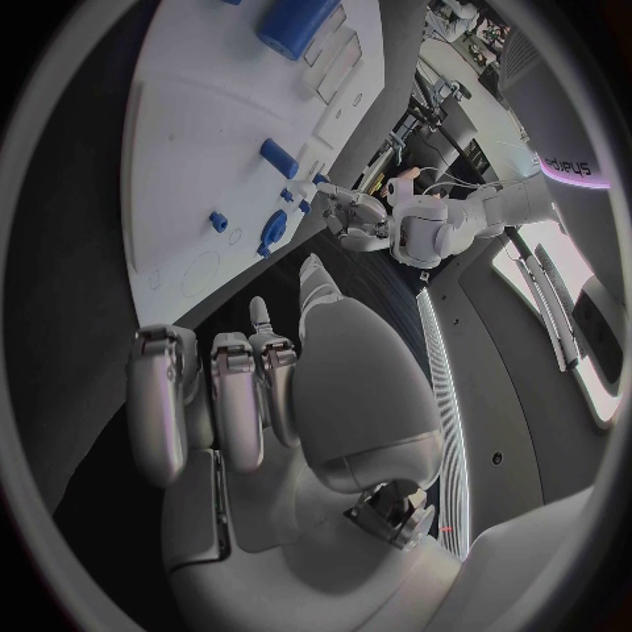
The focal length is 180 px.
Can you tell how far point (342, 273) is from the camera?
1.425 meters.
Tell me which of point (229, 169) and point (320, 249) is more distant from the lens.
Point (320, 249).
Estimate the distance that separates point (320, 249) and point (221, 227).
1.269 meters.
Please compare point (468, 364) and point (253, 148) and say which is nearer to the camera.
Point (253, 148).
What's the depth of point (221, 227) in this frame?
0.143 meters.
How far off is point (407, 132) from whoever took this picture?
1.012 meters.
